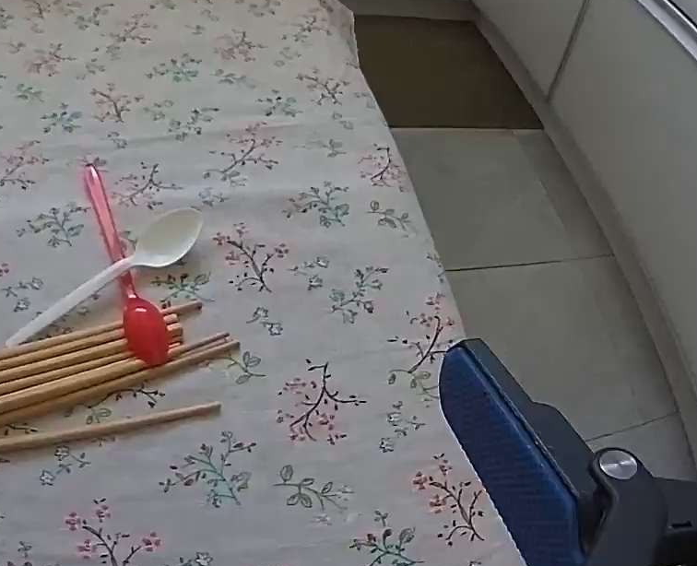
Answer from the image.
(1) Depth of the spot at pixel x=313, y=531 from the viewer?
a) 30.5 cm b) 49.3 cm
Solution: a
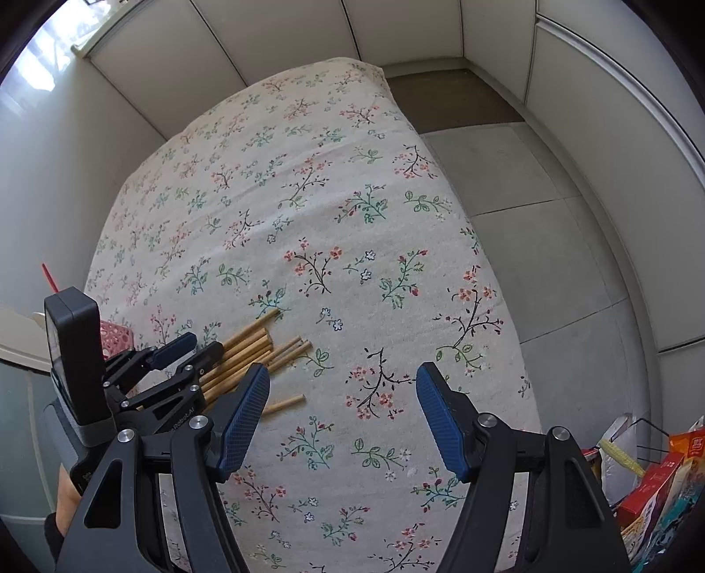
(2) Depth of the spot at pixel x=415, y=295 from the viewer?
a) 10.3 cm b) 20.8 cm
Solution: b
